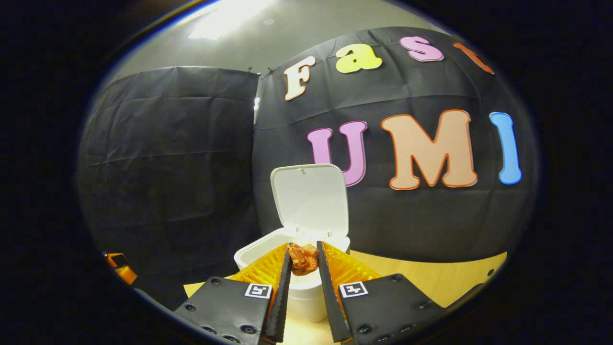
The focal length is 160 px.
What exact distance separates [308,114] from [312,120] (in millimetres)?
48

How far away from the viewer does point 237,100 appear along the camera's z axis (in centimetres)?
93.7

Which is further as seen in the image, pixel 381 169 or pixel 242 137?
pixel 242 137

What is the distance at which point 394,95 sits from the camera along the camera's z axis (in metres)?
0.414

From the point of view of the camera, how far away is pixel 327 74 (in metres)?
0.583

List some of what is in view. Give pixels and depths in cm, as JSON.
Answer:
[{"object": "lid", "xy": [310, 199], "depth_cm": 36.5}, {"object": "orange crumpled paper", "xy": [303, 258], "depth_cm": 12.2}]

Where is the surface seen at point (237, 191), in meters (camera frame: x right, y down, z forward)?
(-0.454, 0.029, 1.095)

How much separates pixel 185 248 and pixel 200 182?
586mm

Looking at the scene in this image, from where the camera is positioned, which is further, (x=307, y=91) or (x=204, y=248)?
(x=204, y=248)

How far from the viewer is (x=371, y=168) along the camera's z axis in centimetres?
57.4

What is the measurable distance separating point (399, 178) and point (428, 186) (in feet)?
0.406

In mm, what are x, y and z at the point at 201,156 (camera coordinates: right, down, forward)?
(-685, -245, 924)

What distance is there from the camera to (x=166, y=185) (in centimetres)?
83.3

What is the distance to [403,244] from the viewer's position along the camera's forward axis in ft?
1.674

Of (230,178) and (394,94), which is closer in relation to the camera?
(394,94)

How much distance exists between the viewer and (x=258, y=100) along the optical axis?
0.975 m

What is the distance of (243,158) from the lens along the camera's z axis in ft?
3.566

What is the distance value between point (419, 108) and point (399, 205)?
1.393 ft
